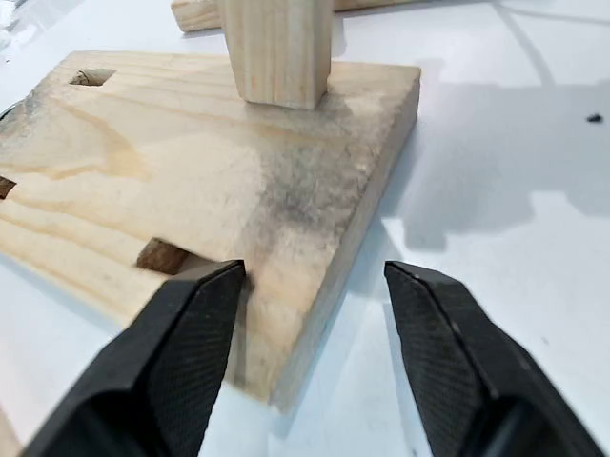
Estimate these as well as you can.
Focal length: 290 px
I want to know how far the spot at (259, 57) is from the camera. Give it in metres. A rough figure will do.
Around 0.12 metres.
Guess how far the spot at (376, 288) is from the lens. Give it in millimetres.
Around 117 millimetres.
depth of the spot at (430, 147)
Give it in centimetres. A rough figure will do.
Around 14 centimetres.
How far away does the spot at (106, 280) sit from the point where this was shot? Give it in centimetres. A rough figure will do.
Around 11 centimetres.
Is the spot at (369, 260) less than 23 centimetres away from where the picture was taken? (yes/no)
Yes.
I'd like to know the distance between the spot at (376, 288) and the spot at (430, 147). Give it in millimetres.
Around 78 millimetres.
